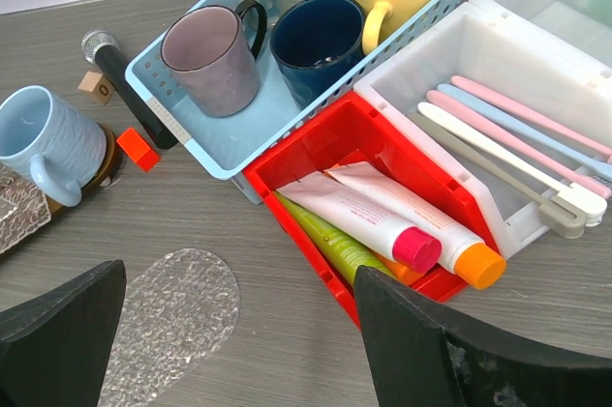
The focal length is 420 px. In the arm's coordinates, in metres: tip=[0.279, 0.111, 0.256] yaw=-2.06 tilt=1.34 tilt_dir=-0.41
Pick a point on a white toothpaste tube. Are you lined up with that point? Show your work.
White toothpaste tube: pixel (388, 234)
Where the gripper would land if it went straight down: (338, 360)
Gap right in the picture ≈ 0.055 m
Gap up in the picture ≈ 0.070 m
Picture right, in the arm's axes = (cos(yaw), sin(yaw)) = (cos(-2.06), sin(-2.06)) = (-0.470, -0.883)
Picture up, in the arm's axes = (-sin(yaw), cos(yaw)) = (0.883, -0.470)
Move = gap right · picture right + gap up · picture up = 0.055 · (-0.470, -0.883) + 0.070 · (0.883, -0.470) = (0.036, -0.081) m
New position = tip + move = (0.279, 0.111) + (0.036, -0.081) = (0.315, 0.030) m
Length of the move = √(0.036² + (-0.081)²) = 0.089 m
Lined up (within 0.02 m)? 0.089 ≥ 0.02, so no
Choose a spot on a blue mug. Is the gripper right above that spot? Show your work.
Blue mug: pixel (46, 141)
Where the gripper would land if it went straight down: (338, 360)
Gap right in the picture ≈ -0.259 m
Gap up in the picture ≈ 0.212 m
Picture right, in the arm's axes = (cos(yaw), sin(yaw)) = (cos(-2.06), sin(-2.06)) = (-0.470, -0.883)
Picture up, in the arm's axes = (-sin(yaw), cos(yaw)) = (0.883, -0.470)
Move = gap right · picture right + gap up · picture up = -0.259 · (-0.470, -0.883) + 0.212 · (0.883, -0.470) = (0.309, 0.129) m
New position = tip + move = (0.279, 0.111) + (0.309, 0.129) = (0.588, 0.240) m
Length of the move = √(0.309² + 0.129²) = 0.335 m
Lined up (within 0.02 m)? 0.335 ≥ 0.02, so no
